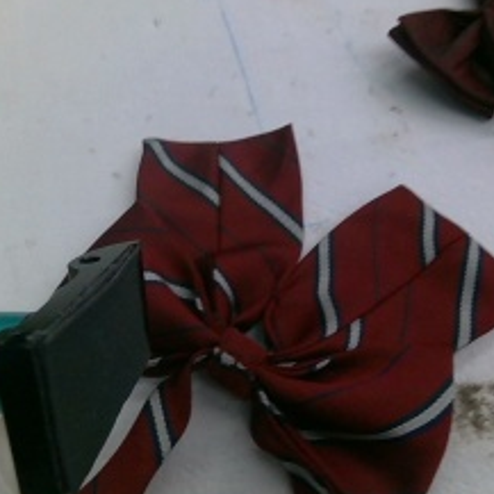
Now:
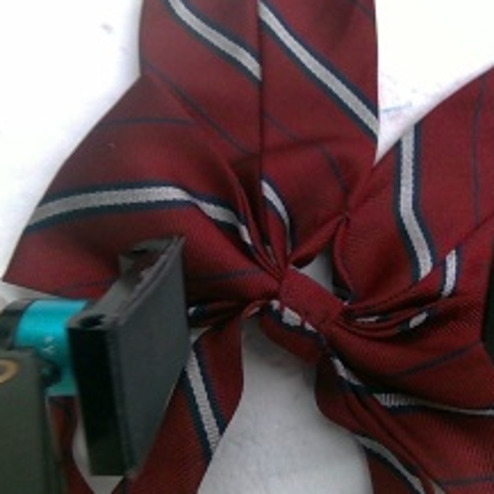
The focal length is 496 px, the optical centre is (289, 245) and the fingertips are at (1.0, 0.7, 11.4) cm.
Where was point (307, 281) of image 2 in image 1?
[241, 336]
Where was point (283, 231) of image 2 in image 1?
[227, 303]
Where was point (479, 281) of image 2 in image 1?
[376, 340]
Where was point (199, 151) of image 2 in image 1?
[171, 250]
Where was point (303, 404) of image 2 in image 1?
[242, 440]
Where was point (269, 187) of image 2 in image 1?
[220, 274]
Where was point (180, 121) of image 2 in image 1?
[160, 231]
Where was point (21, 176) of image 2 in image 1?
[46, 271]
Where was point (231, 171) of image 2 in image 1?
[192, 263]
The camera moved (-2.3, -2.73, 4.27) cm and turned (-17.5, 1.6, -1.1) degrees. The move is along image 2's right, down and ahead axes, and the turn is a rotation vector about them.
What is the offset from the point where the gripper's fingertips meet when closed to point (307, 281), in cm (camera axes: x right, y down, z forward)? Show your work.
Same point in image 1: (241, 336)
Lens distortion: small
Corrected for the turn = (241, 336) rotated by (17.5, -1.6, 1.1) degrees = (227, 182)
Shift in y = 182 - 281 = -99 px
Pixels from centre = 182 - 245 = -63 px
Depth = (focal length × move down - pixels from centre × move ahead) / shift = (496 × (-2.73) - (-63) × 4.27) / (-99) = (-1354.08 - (-269.01)) / (-99) = -1085.07 / (-99) = 11.0 cm
Right of the camera = (x - centre x) × depth / focal length = (307 - 289) × 11.0 / 496 = 0.4 cm
Down from the camera = (y - centre y) × depth / focal length = (281 - 245) × 11.0 / 496 = 0.8 cm
Offset = (right, down, depth) - fingertips = (0.4, 0.8, 11.0) - (1.0, 0.7, 11.4) = (-0.6, 0.1, -0.4) cm
Between the fingers? yes
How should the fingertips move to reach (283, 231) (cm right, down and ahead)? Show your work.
Same point in image 1: (227, 303)
Lens distortion: small
Corrected for the turn = (227, 303) rotated by (17.5, -1.6, 1.1) degrees = (212, 149)
Shift in y = 149 - 231 = -82 px
Pixels from centre = 149 - 245 = -96 px
Depth = (focal length × move down - pixels from centre × move ahead) / shift = (496 × (-2.73) - (-96) × 4.27) / (-82) = (-1354.08 - (-409.92)) / (-82) = -944.16 / (-82) = 11.5 cm
Right of the camera = (x - centre x) × depth / focal length = (283 - 289) × 11.5 / 496 = -0.1 cm
Down from the camera = (y - centre y) × depth / focal length = (231 - 245) × 11.5 / 496 = -0.3 cm
Offset = (right, down, depth) - fingertips = (-0.1, -0.3, 11.5) - (1.0, 0.7, 11.4) = (-1.1, -1.0, 0.1) cm
Between the fingers? yes
